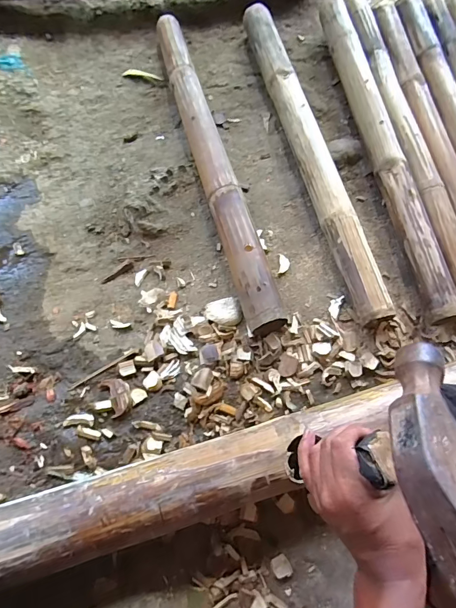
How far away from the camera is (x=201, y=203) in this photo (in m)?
0.599

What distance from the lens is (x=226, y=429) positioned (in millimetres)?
472

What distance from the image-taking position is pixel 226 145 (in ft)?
2.164

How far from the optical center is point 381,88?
25.43 inches

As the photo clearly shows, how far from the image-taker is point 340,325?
51.9cm

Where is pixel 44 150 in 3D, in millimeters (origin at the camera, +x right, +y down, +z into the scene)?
(-310, -258, 635)

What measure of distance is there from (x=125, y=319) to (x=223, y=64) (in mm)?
557

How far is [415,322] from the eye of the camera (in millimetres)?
537

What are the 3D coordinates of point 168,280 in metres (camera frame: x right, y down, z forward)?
(-0.088, -0.035, 0.551)

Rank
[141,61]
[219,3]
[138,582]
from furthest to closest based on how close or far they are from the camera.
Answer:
[219,3] > [141,61] > [138,582]

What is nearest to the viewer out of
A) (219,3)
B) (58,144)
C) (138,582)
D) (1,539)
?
(1,539)

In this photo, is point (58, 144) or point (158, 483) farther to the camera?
point (58, 144)

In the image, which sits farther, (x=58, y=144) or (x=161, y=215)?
(x=58, y=144)

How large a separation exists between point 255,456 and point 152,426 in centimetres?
14.7

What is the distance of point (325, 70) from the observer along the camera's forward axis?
0.736 meters

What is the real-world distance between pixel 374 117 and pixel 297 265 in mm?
283

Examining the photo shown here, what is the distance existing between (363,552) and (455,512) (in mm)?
165

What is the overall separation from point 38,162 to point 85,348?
340mm

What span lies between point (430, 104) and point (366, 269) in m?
0.370

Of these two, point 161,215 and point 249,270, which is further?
point 161,215

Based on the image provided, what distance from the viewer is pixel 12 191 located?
605 mm

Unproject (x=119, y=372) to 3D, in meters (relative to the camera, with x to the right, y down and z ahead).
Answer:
(-0.143, 0.089, 0.494)

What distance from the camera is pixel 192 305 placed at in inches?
20.93
